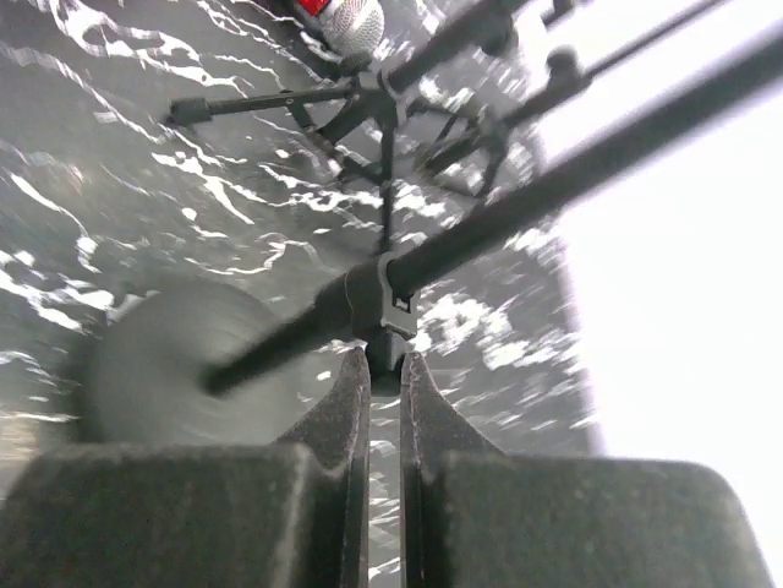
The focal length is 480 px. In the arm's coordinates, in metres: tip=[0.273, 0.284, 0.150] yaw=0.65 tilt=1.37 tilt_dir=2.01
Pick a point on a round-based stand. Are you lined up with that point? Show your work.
Round-based stand: pixel (144, 395)
Spot straight below the gripper: (189, 417)
Offset right in the image: about -0.022 m
Offset up in the image: about 0.008 m
Image right, in the arm's axes = (cos(yaw), sin(yaw)) = (cos(0.65), sin(0.65)) = (0.796, 0.605)
Image up, in the arm's axes = (-sin(yaw), cos(yaw)) = (-0.605, 0.796)
Move = offset right * image right + offset up * image up = -0.022 * (0.796, 0.605) + 0.008 * (-0.605, 0.796) = (-0.022, -0.007) m
New position = tip + move = (0.273, 0.284) + (-0.022, -0.007) = (0.251, 0.277) m
Length of the move = sqrt((-0.022)^2 + (-0.007)^2) = 0.023 m
Lined up (within 0.02 m)? 0.023 >= 0.02, so no
